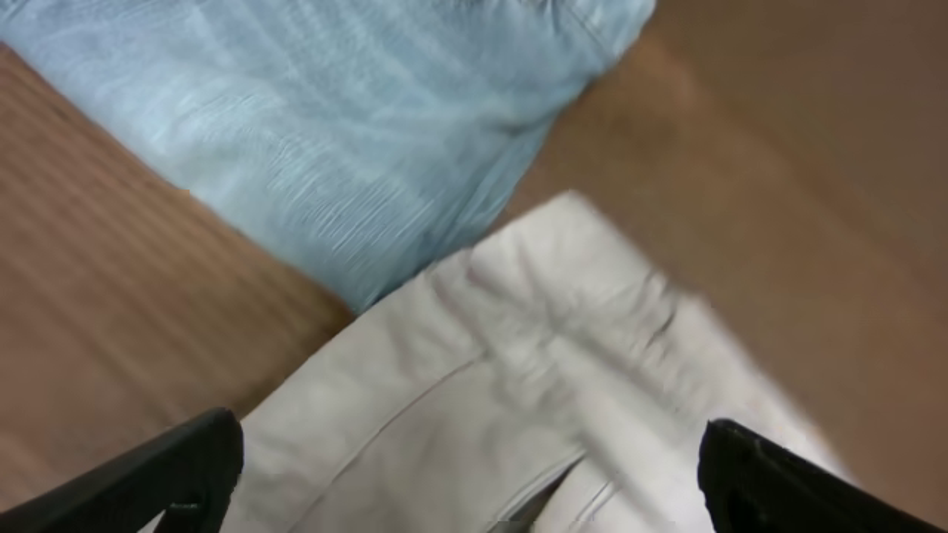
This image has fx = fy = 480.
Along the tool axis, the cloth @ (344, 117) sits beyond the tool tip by 15.0 centimeters.
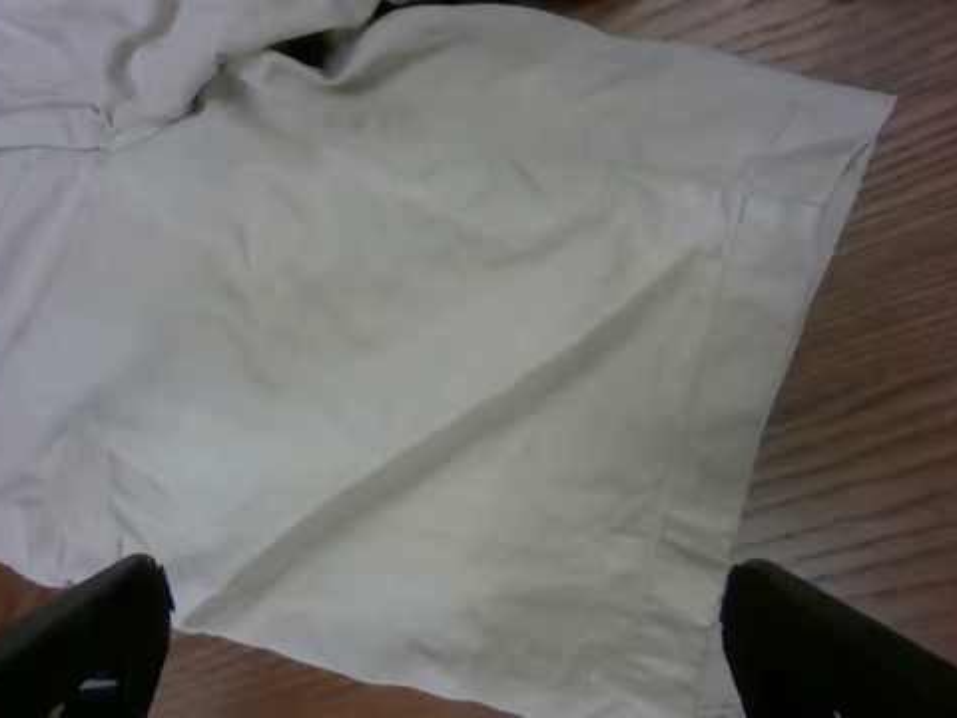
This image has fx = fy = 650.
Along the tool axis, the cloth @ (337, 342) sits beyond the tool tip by 20.1 centimeters.
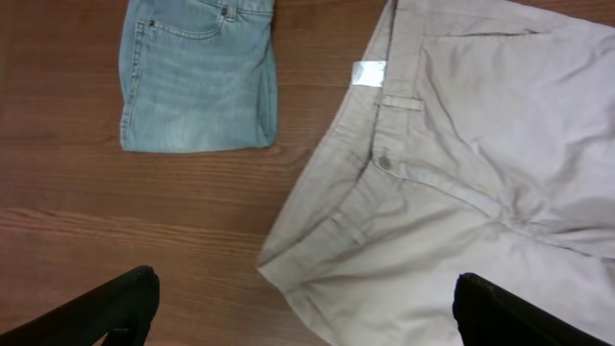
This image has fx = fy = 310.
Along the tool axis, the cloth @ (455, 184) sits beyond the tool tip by 28.3 centimeters.
